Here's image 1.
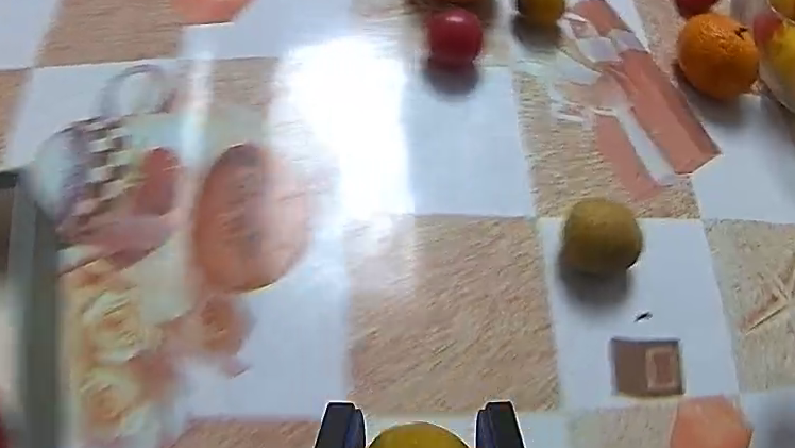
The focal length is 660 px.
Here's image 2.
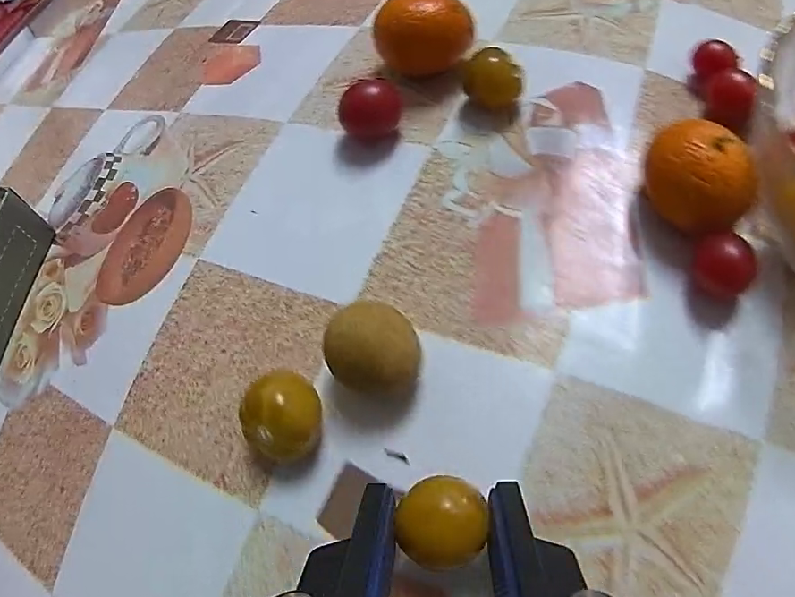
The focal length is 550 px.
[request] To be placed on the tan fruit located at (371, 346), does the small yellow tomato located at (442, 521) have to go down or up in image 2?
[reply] up
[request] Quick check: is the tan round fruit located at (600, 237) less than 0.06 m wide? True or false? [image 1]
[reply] true
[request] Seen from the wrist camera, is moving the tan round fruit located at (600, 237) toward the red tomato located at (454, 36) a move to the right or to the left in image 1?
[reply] left
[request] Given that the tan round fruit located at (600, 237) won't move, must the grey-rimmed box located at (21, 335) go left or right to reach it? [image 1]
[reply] right
